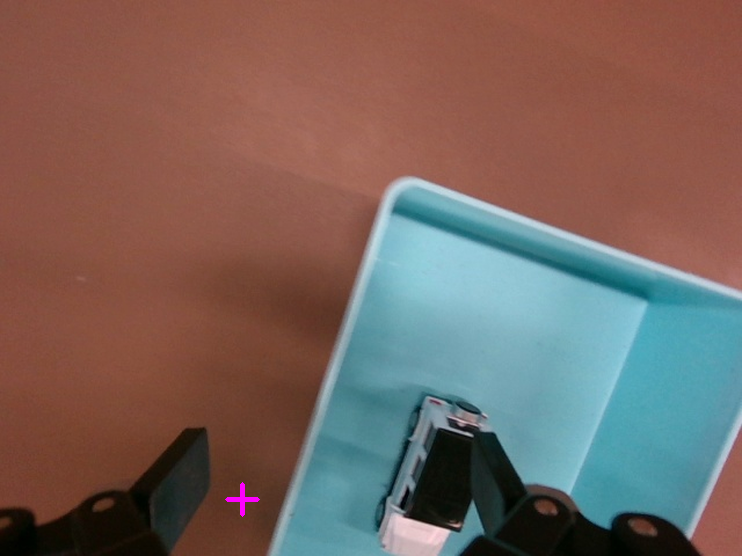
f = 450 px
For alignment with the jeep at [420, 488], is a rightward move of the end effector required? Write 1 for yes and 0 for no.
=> 1
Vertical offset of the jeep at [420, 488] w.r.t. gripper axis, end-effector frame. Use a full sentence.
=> To bring the jaws onto the jeep at [420, 488] vertically in the wrist view, the gripper should travel 3.9 inches down.
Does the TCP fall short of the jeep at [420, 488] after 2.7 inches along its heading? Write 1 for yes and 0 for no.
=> 1
